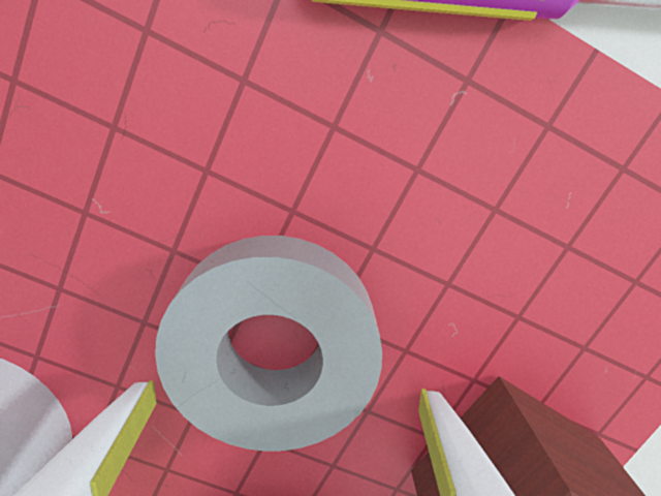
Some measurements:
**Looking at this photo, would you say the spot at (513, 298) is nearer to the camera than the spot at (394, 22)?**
No.

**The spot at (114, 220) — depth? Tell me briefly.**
The camera is separated from the spot at (114, 220) by 14.2 centimetres.

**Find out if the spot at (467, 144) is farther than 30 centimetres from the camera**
No.

